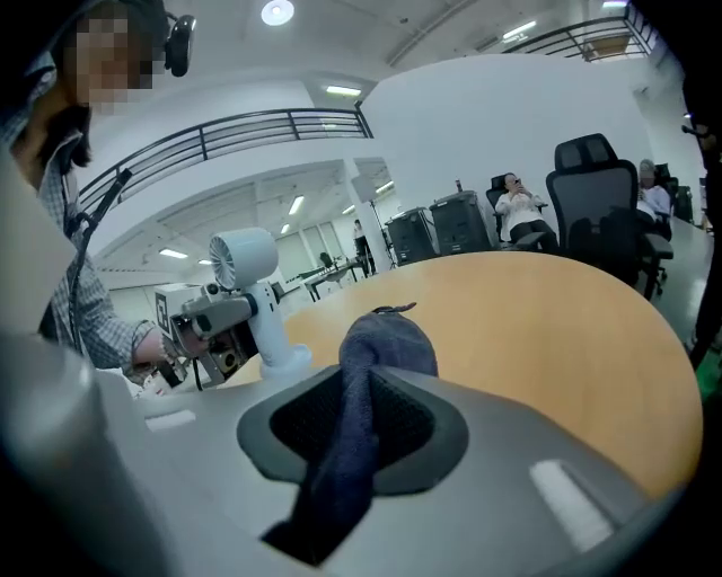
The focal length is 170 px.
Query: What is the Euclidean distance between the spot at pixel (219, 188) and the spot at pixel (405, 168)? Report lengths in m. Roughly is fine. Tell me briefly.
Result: 2.9 meters
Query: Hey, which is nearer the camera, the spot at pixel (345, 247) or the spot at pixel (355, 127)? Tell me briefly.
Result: The spot at pixel (355, 127), it seems.
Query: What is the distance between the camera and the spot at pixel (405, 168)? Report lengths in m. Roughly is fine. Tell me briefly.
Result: Its depth is about 2.5 meters.
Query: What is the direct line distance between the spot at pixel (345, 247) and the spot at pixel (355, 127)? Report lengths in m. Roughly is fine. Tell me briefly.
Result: That's roughly 3.2 meters.
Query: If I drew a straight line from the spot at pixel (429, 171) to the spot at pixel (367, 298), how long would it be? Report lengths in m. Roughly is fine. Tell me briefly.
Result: Roughly 2.6 meters.
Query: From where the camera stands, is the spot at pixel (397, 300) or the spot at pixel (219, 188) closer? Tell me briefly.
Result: Closer: the spot at pixel (397, 300)
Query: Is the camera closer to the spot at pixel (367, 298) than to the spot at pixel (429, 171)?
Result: Yes.
